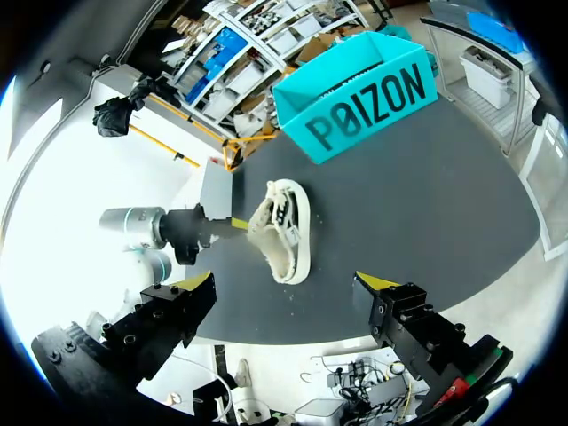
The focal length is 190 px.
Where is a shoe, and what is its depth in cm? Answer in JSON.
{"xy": [279, 225], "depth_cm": 36.8}
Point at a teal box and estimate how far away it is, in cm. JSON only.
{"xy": [371, 80], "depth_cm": 28.1}
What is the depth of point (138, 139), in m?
1.531
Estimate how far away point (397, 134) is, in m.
0.355
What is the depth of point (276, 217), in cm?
37.3
